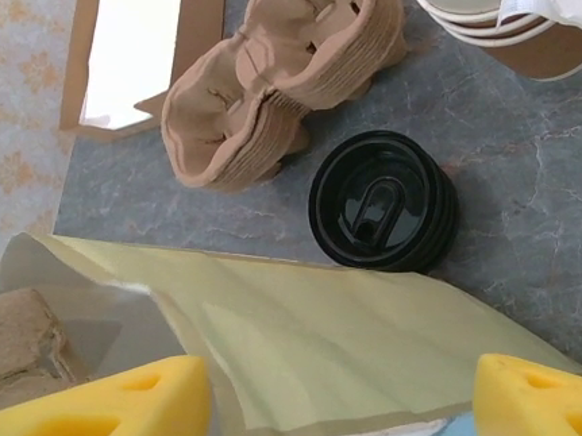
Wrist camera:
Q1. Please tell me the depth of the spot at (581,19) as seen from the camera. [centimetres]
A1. 14.0 centimetres

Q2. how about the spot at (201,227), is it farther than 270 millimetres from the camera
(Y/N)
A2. Y

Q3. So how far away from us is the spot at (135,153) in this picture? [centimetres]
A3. 61.9 centimetres

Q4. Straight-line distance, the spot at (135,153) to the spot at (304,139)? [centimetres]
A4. 26.3 centimetres

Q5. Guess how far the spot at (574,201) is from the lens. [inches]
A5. 11.8 inches

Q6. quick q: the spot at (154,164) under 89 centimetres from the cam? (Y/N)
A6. Y

